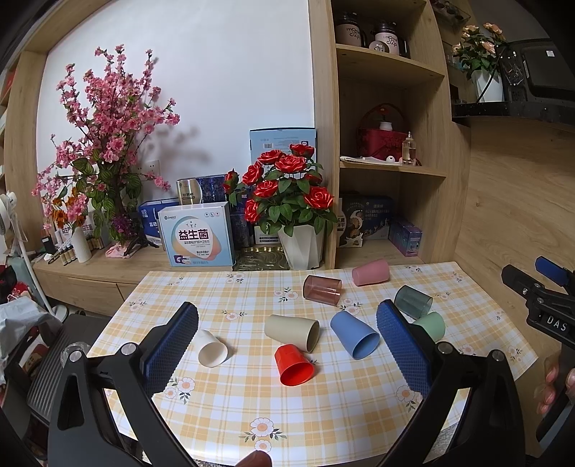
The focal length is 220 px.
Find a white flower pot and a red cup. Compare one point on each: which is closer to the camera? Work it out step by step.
White flower pot: at (302, 248), depth ≈ 72.5 cm
Red cup: at (296, 370), depth ≈ 36.9 cm
Comparison: 36.9 < 72.5
Closer to the camera: red cup
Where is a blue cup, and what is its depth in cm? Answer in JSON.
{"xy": [358, 336], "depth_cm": 38.2}
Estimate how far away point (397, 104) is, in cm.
79.5
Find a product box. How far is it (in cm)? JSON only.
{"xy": [196, 232], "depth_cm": 77.3}
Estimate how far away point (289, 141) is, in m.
0.842
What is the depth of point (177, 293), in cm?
62.0
